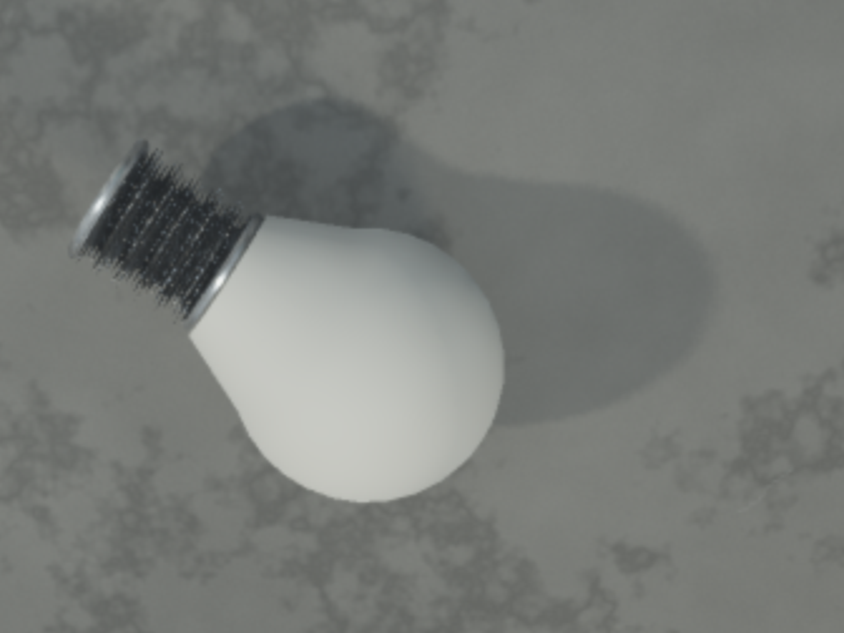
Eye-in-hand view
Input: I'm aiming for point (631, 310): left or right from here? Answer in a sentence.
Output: With the gripper as reference, point (631, 310) sits to the right.
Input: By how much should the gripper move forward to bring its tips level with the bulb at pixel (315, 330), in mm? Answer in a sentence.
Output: For the fingertips to be even with the bulb at pixel (315, 330), the arm must advance 94 mm.
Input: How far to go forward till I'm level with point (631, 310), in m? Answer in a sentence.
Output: Moving straight along its axis, the tool tip reaches the level of point (631, 310) after 0.139 m.
